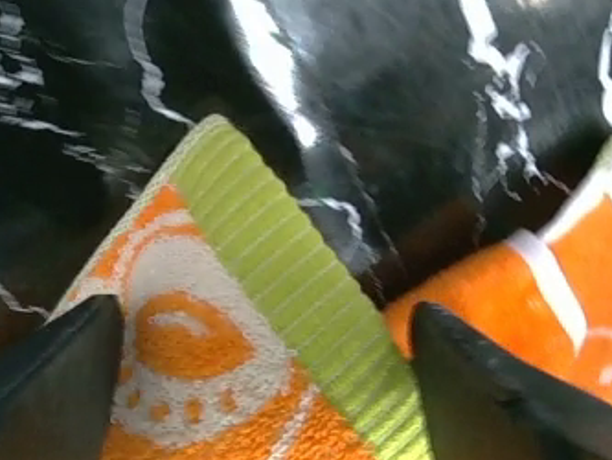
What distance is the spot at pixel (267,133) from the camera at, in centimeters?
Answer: 16.5 cm
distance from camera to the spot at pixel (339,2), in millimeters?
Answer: 155 mm
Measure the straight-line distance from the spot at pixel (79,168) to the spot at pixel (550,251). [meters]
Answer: 0.125 m
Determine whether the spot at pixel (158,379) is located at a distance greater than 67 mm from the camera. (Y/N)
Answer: Y
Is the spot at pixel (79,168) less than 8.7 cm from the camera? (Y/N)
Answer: N
